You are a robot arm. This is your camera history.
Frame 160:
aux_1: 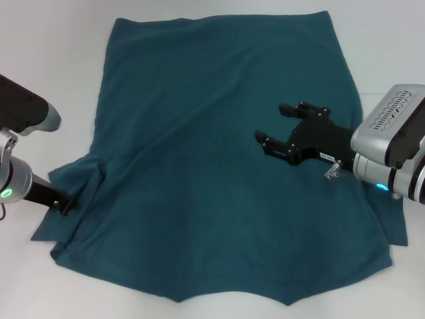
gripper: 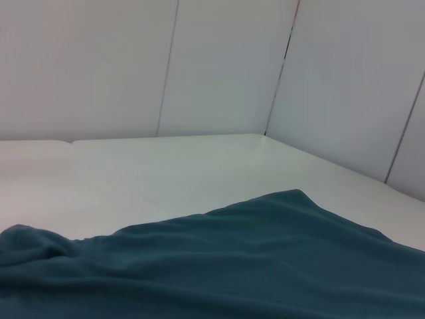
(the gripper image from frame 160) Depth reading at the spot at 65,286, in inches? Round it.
14
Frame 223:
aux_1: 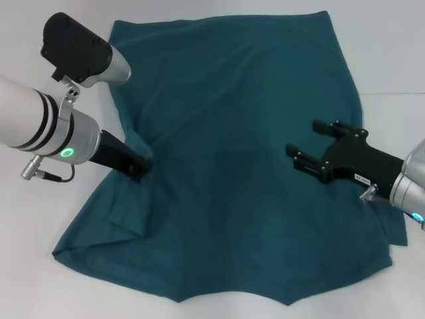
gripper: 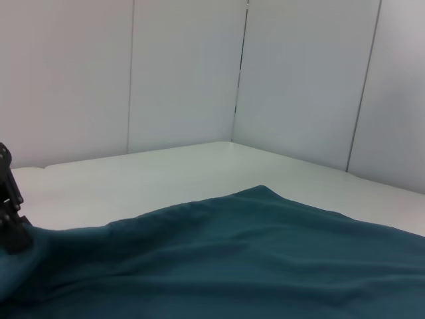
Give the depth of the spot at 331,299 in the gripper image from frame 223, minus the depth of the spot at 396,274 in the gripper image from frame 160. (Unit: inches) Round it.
-4
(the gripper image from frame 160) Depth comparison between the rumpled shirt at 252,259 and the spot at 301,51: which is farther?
spot at 301,51
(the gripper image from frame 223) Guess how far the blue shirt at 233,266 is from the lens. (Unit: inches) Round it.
19
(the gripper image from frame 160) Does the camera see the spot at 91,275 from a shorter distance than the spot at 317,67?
yes
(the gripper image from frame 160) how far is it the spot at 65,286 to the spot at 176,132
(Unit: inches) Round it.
26
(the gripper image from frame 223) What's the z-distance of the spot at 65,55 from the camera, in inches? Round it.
32
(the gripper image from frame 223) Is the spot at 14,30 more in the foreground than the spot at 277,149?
yes
